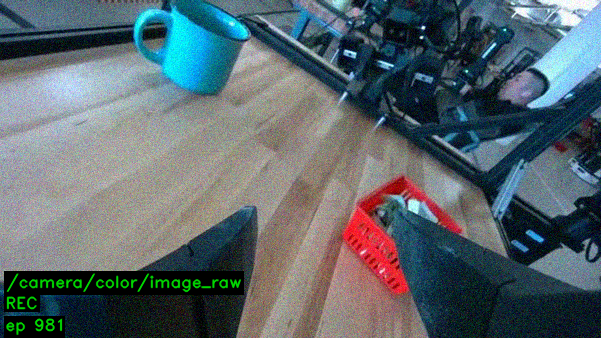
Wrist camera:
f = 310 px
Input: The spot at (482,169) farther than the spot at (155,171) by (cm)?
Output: approx. 45.6 cm
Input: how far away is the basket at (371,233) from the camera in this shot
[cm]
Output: approx. 33.7 cm
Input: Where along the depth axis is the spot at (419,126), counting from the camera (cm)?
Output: approx. 73.9 cm
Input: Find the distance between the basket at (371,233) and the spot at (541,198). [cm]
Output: approx. 347.8 cm
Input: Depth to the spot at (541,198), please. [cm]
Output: approx. 296.2 cm
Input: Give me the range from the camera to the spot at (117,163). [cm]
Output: approx. 29.1 cm
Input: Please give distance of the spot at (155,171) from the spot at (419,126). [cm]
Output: approx. 62.3 cm
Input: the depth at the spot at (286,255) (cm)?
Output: approx. 31.0 cm
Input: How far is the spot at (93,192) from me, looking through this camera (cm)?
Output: approx. 26.0 cm
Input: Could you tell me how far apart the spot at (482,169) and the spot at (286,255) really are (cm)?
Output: approx. 66.0 cm
